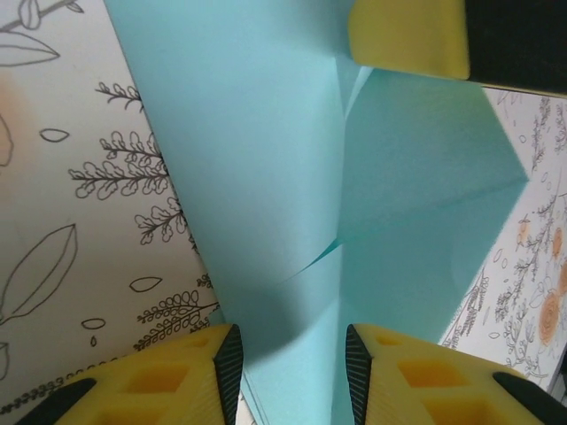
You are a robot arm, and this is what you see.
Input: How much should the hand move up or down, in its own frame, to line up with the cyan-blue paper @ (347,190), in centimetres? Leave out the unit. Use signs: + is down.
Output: -2.7
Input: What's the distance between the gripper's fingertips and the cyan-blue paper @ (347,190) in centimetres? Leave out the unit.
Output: 5.3
